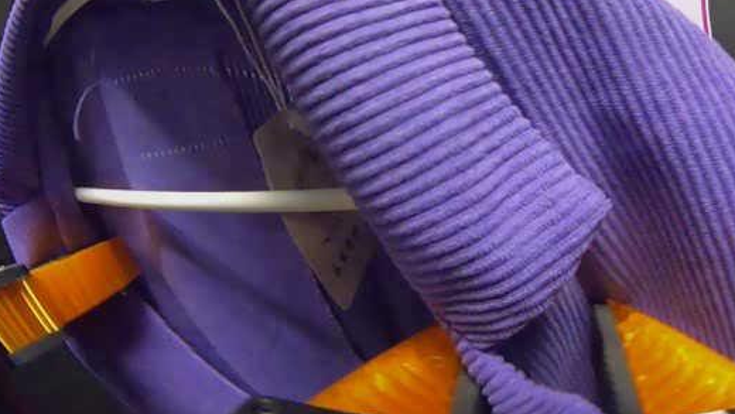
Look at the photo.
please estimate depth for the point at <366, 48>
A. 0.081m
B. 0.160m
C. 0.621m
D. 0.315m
A. 0.081m
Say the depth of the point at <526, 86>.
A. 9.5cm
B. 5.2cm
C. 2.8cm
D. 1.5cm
A. 9.5cm
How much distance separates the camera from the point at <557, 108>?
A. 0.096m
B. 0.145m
A. 0.096m
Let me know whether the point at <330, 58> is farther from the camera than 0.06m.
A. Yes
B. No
A. Yes
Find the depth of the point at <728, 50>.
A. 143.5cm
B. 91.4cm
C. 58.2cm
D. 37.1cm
D. 37.1cm
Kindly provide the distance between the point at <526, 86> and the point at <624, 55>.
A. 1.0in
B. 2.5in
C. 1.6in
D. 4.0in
A. 1.0in
